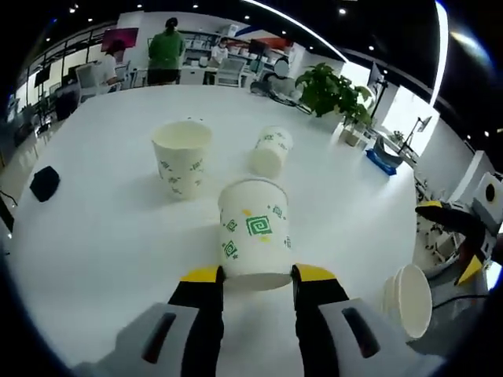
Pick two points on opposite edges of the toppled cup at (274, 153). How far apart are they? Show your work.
True span ≈ 5.6 cm
Edge pixels: (255, 144), (286, 159)
Span in pixels = √((286 - 255)² + (159 - 144)²) = 34 px
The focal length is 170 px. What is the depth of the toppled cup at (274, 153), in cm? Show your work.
Depth = focal length × true span / span in pixels = 170 × 5.6 / 34 = 28.0 cm
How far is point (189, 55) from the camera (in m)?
3.35
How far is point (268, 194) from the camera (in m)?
0.14
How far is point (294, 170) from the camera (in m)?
0.33
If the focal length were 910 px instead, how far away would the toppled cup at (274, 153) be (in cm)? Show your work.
Depth = focal length × true span / span in pixels = 910 × 5.6 / 34 = 149.9 cm
